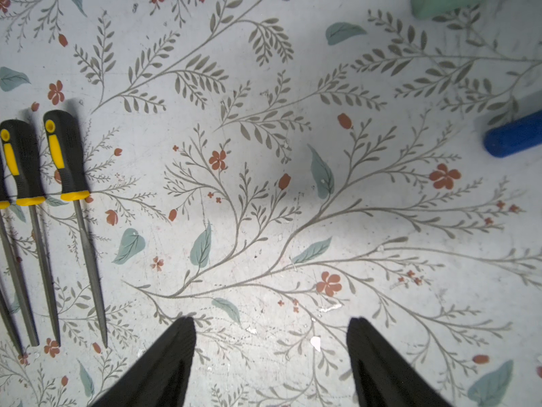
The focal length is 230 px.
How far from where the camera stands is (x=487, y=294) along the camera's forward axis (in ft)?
0.439

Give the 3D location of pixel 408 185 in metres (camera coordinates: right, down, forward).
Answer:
(0.083, -0.011, 0.137)

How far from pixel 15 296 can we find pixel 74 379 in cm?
8.9

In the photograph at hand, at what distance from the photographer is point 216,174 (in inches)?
6.36

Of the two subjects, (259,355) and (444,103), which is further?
(259,355)

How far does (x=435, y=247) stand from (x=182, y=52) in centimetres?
20.5

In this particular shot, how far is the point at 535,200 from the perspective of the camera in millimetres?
125

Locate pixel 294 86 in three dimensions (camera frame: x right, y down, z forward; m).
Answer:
(0.015, -0.070, 0.146)

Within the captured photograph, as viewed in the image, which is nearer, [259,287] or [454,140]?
[454,140]

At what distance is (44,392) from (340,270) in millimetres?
286

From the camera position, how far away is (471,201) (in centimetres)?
13.1

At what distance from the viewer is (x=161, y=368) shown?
7.0 cm

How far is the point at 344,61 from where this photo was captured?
13.8 centimetres

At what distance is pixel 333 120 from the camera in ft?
0.468

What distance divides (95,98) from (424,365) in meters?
0.292

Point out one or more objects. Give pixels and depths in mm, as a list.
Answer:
- blue cylinder [538,127]: 111 mm

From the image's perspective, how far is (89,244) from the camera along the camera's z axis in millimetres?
188
